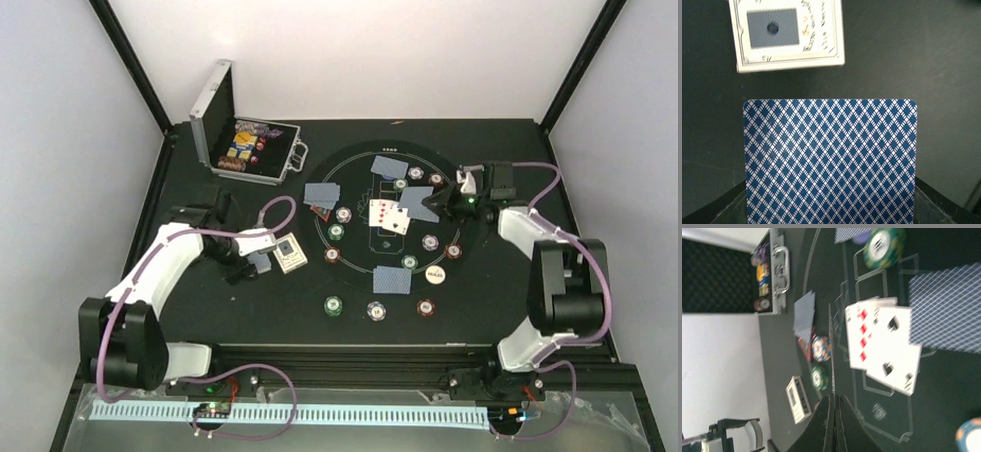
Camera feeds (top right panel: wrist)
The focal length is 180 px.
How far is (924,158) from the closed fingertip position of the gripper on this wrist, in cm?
12.6

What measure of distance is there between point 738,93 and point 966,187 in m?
0.247

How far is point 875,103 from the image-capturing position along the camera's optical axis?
0.218 ft

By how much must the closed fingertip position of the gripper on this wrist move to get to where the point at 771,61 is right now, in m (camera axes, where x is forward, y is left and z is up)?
(0.054, 0.051, 0.075)

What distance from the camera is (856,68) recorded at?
0.168 metres

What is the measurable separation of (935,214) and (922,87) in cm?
13.5

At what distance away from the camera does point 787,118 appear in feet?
0.212

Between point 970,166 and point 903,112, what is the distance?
17.3 cm

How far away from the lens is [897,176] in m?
0.065

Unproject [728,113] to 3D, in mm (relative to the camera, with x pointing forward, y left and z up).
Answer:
(175, 100, 0)

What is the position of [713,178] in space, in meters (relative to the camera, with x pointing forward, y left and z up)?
(0.186, 0.121, -0.067)

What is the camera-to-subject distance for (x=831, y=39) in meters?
0.147

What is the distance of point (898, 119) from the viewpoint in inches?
2.60

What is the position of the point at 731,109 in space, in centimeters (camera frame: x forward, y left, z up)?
(17.5, 9.6, 0.3)

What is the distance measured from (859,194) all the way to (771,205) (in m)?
0.031

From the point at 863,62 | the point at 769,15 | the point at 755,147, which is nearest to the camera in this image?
the point at 755,147

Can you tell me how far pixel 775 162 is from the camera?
0.208 ft

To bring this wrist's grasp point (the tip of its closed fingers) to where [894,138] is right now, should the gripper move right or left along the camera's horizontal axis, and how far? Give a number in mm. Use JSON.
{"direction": "right", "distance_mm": 22}

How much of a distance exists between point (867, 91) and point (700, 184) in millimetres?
194

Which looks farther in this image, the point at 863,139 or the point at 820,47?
the point at 820,47

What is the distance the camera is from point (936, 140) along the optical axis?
0.179 m

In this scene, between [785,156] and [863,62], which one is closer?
[785,156]

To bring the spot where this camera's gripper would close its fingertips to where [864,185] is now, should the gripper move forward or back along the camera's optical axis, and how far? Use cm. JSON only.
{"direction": "back", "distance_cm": 3.0}

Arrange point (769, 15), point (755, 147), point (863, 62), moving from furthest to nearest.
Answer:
point (863, 62) → point (769, 15) → point (755, 147)

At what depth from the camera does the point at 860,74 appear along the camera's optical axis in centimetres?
16.9

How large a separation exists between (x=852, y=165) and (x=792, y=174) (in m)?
0.021
